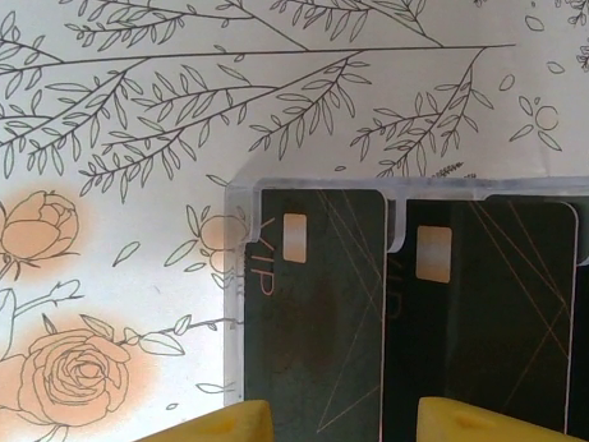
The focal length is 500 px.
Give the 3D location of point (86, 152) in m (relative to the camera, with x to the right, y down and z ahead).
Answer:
(-0.053, -0.017, 0.132)

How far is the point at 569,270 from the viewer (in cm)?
7.6

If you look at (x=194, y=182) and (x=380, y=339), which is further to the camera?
(x=194, y=182)

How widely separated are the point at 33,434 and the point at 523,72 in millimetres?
173

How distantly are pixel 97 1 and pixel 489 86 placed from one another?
0.366ft

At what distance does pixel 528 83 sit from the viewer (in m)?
0.150

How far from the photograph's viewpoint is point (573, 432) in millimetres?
82

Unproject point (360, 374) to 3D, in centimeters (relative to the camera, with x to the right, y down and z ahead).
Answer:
(1.3, 3.1, 9.8)

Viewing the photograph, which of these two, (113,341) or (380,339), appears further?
(113,341)

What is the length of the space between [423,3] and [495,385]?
0.110m

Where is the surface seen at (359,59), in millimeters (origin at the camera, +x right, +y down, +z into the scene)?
(19, -46, 142)

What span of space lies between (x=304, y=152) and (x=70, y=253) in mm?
67

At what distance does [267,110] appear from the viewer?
5.46 inches

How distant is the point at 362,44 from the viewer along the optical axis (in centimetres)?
14.2

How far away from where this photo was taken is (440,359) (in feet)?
0.313

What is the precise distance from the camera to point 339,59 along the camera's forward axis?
0.141m

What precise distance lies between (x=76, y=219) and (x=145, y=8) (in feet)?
0.187

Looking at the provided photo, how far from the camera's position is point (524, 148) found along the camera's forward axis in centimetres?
15.1

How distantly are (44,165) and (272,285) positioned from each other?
6.5 cm

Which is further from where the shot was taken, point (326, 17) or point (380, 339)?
point (326, 17)

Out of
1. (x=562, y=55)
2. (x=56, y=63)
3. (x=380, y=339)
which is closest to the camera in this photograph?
(x=380, y=339)

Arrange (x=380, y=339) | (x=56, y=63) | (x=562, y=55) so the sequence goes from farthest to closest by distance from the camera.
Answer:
(x=562, y=55) → (x=56, y=63) → (x=380, y=339)

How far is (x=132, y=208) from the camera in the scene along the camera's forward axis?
0.135m
